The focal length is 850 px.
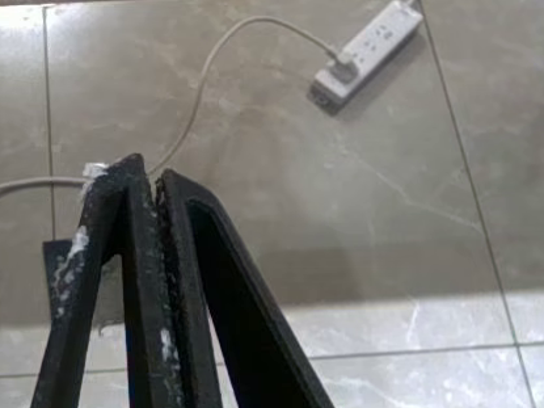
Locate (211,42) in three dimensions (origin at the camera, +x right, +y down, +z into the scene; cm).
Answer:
(-9.8, -25.3, 135.6)

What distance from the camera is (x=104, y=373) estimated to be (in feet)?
3.57

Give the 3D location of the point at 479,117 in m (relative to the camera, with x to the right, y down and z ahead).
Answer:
(0.297, -0.129, 1.378)

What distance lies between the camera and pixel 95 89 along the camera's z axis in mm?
1278

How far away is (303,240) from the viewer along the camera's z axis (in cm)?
123.0

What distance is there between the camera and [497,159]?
1351 millimetres

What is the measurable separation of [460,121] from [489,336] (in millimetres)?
334

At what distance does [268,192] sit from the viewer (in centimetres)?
125.4

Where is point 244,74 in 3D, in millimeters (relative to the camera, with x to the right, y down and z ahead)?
(-47, -200, 1340)

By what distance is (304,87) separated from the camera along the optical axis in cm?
134.7

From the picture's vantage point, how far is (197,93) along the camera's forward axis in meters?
1.31

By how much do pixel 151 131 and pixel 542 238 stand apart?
567 mm

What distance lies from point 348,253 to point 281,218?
0.10m

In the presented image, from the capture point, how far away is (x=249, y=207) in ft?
4.06

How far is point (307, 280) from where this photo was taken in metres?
1.21
